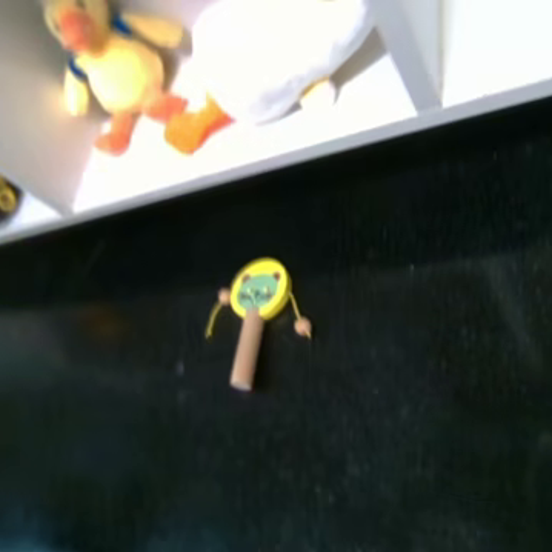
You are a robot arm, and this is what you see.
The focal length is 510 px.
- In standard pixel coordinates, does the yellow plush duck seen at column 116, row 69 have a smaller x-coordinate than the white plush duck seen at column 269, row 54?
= yes
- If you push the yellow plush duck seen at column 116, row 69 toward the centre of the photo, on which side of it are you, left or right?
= left
